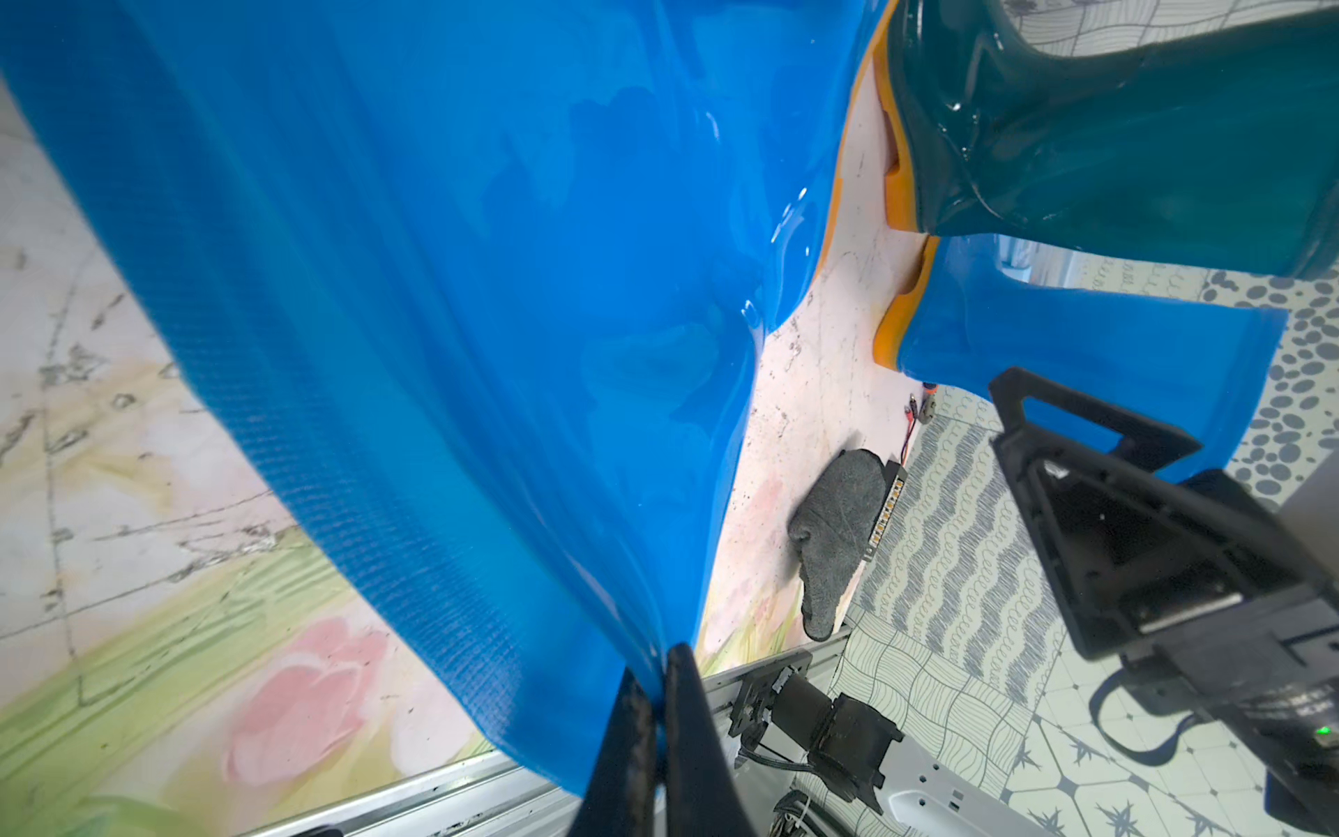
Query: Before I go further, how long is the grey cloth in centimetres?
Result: 16.5
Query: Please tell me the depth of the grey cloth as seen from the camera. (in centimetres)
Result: 48.2
